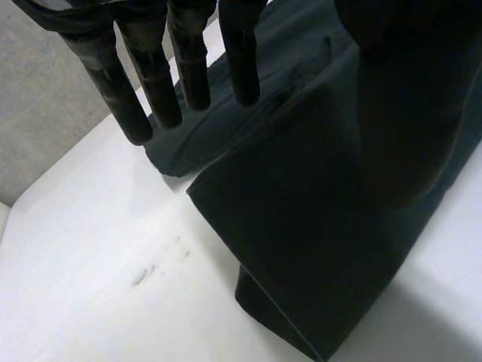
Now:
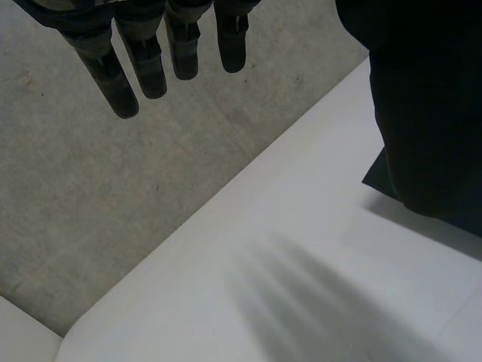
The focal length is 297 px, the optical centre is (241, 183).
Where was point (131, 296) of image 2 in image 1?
[71, 166]
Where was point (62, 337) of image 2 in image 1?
[10, 207]
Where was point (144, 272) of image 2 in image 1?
[82, 148]
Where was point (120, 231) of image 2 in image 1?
[53, 112]
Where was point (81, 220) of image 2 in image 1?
[11, 99]
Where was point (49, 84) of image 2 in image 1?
out of view
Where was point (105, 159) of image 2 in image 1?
[26, 35]
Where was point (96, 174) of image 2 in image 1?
[19, 51]
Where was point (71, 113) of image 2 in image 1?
out of view
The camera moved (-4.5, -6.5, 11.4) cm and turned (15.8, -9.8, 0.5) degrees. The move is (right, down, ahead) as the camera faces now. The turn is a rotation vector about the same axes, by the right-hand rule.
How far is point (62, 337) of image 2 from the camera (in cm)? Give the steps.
Match in image 1: (10, 207)
Lens distortion: small
With the camera's turn undone = (10, 207) rotated by (-15.8, 9.8, -0.5) degrees = (73, 288)
Parallax in y = 288 − 337 = -49 px
Pixels from centre = 288 − 183 = 105 px
Depth = (focal length × move down − pixels from centre × move ahead) ÷ parallax = (297 × (-6.5) − 105 × 11.4) ÷ (-49) = (-1930.5 − 1197) ÷ (-49) = -3127.5 ÷ (-49) = 63.8 cm
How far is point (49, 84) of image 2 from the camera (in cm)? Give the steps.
Match in image 1: out of view, so can't triangulate
Depth by eye ≈ 55.1 cm
